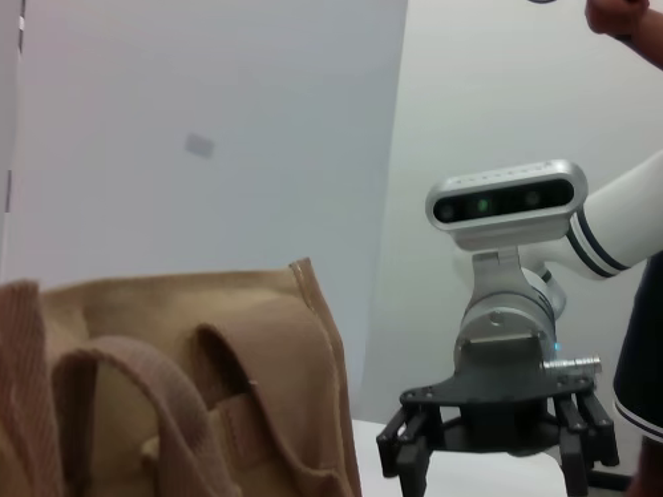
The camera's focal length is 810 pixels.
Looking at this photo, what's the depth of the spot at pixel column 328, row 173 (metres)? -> Around 0.898 metres.
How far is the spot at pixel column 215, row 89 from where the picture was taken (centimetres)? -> Around 89.4 centimetres.
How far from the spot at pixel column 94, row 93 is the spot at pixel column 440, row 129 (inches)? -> 72.8 inches
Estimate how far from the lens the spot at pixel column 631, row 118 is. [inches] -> I'd estimate 100.2 inches.
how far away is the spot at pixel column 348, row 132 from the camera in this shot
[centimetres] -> Looks like 89.2 centimetres.
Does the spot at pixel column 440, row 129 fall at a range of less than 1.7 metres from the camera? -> No.
